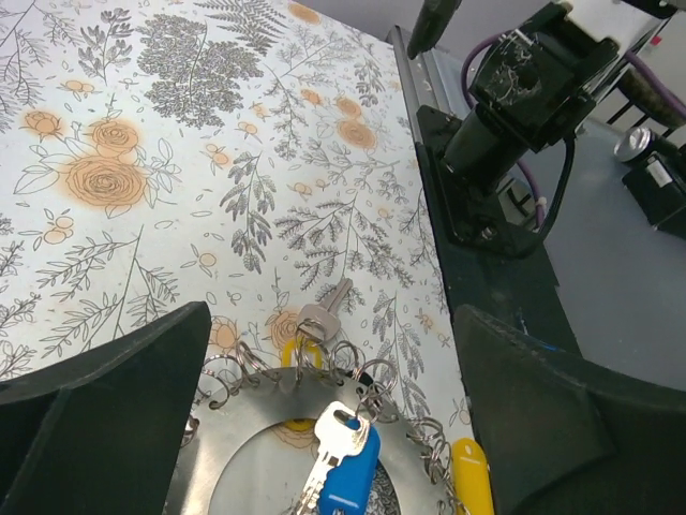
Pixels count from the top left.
depth reading for point 612,191 = 56.2 cm.
3D distance between point 508,87 and point 223,250 = 24.5 cm.
camera range to point 400,34 = 57.5 cm.
more distant of point 508,87 / point 226,205 = Point 508,87.
point 612,191–point 453,147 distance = 31.6 cm.
farther item, point 453,147 vs point 228,174 = Point 453,147.
d(point 226,205, point 228,174) = 3.0 cm.
point 223,250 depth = 25.1 cm.
